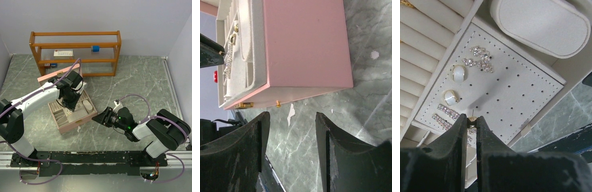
the white cushion seen at <540, 22>/the spot at <486, 109> farther from lens - The spot at <486, 109>.
nearest pick (the spot at <528, 127>, the spot at <419, 55>) - The spot at <419, 55>.
the spot at <430, 48> camera depth - 130 mm.
range to the spot at <407, 71> - 136 mm.
the spot at <486, 109> to the white cushion seen at <540, 22> straight line - 83 mm.
the spot at <447, 29> camera range - 126 mm.
direct distance the spot at <528, 127>–the spot at <430, 48> - 114 mm.
